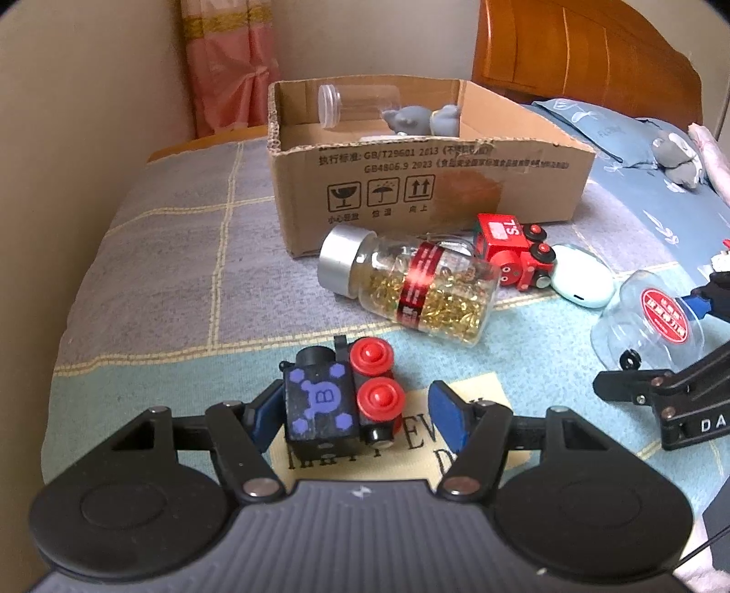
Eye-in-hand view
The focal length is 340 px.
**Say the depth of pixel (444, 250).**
Roughly 16 centimetres.

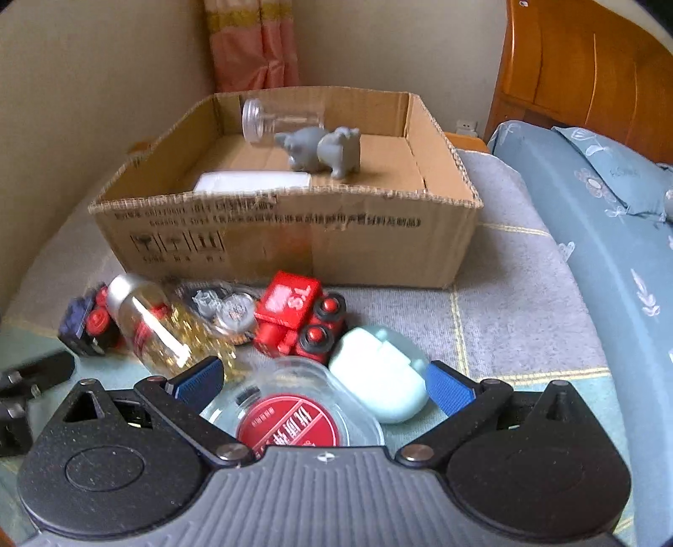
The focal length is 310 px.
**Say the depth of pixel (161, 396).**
Roughly 8 centimetres.

